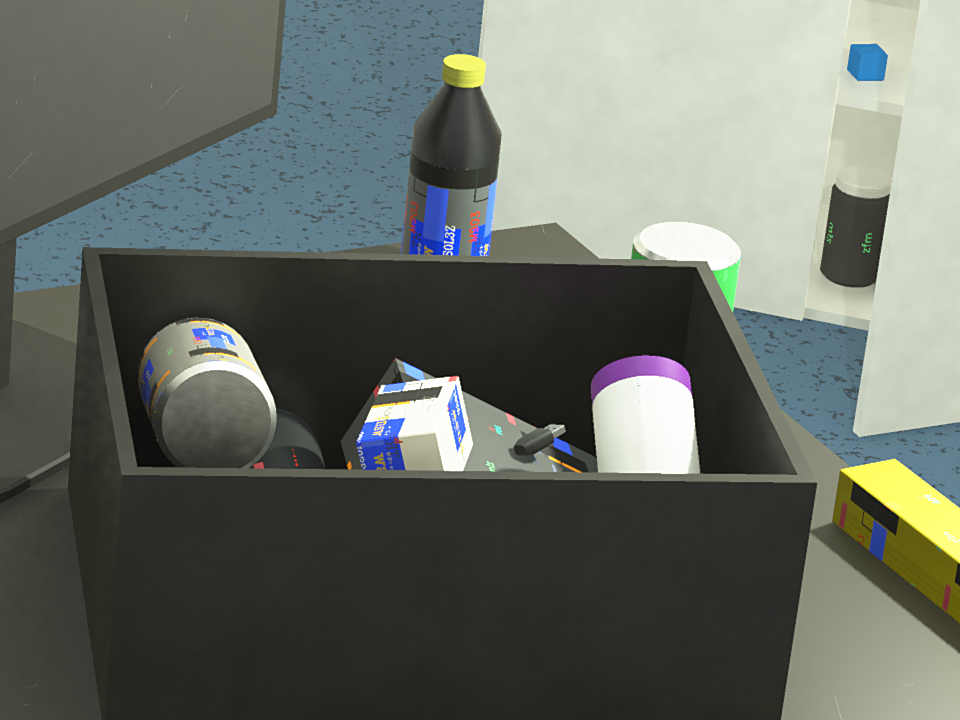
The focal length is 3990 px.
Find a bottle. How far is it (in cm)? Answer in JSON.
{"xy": [453, 167], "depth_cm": 281.9}
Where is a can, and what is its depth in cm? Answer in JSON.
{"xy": [206, 396], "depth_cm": 239.2}
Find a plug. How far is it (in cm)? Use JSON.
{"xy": [538, 440], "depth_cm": 244.6}
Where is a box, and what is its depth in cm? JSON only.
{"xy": [416, 428], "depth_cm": 229.7}
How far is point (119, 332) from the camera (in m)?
2.498
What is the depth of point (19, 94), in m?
2.539
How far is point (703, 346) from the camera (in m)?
2.521
